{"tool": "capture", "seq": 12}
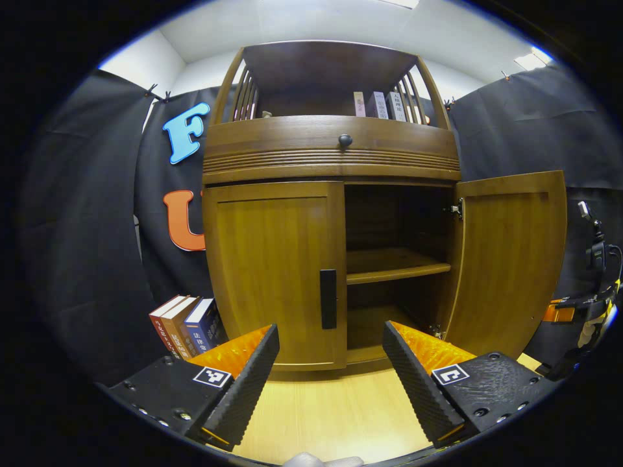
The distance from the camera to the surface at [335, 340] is 16.2 inches.
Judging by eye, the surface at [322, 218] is 14.7 inches from the camera.
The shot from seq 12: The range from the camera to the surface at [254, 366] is 3.5 inches.
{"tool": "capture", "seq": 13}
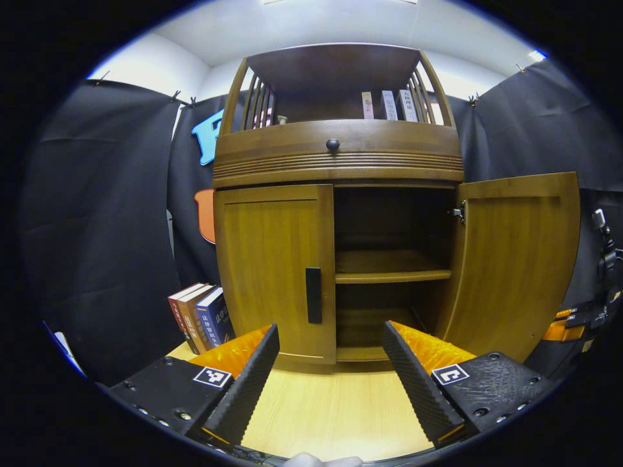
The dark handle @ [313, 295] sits 16.4 inches from the camera.
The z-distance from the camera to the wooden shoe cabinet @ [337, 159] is 14.8 inches.
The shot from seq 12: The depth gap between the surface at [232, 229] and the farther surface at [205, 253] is 17.0 inches.
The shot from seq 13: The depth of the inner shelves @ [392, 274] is 15.9 inches.
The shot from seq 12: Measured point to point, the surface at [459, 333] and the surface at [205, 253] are 36.9 inches apart.
